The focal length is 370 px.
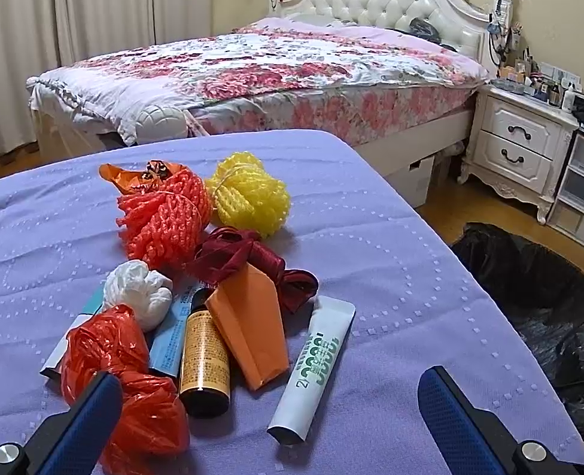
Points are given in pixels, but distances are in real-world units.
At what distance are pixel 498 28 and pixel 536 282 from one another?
1.902 meters

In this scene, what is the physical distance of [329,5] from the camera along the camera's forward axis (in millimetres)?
2297

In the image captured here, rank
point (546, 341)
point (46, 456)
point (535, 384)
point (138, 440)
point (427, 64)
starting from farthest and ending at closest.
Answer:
point (427, 64)
point (546, 341)
point (535, 384)
point (138, 440)
point (46, 456)

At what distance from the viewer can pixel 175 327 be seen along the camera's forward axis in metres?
0.189

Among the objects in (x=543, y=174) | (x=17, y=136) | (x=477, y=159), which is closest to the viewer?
(x=543, y=174)

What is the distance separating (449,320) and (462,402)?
13.0 centimetres

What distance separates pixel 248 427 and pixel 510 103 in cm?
186.1

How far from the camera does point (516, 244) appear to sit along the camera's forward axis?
0.411 metres

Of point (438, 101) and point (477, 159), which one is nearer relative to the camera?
point (438, 101)

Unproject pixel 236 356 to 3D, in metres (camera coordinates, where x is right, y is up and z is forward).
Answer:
(-0.026, -0.056, 0.167)

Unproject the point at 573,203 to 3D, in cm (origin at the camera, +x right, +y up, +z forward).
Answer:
(140.6, 20.9, 143.1)

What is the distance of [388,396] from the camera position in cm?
16.5

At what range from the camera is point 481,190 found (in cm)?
178.7

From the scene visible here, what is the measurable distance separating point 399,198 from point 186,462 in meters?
0.281

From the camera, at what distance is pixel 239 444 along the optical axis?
0.144m

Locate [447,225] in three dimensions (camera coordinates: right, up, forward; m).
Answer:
(0.674, 0.062, 1.496)

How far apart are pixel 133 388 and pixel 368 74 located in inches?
42.71

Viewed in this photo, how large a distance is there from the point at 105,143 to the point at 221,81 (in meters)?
0.318

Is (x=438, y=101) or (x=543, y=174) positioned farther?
(x=543, y=174)

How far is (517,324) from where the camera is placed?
428mm

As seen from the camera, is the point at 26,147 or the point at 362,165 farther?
the point at 26,147

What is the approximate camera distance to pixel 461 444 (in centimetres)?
7.7

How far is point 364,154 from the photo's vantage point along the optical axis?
1126 millimetres
